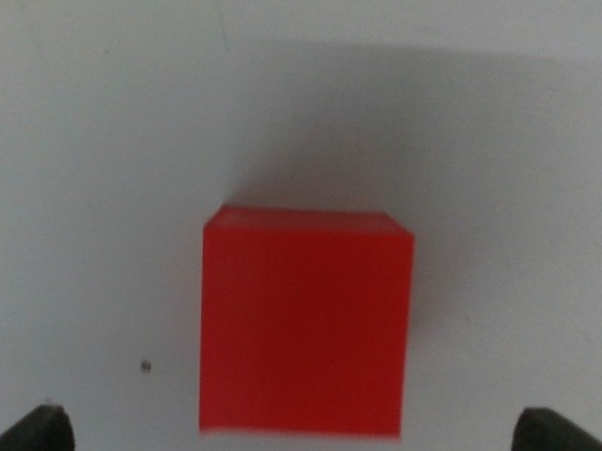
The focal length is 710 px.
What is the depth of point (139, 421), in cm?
22.7
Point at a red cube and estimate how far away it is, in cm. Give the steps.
Pixel: (307, 269)
Endpoints: (202, 317), (406, 324)
Apparent size = √((406 − 202)² + (324 − 317)²) = 204 px
True size ≈ 4.9 cm
Depth = focal length × true size / apparent size = 710 × 4.9 / 204 = 17.1 cm
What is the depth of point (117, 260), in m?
0.216
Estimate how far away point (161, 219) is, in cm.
21.2
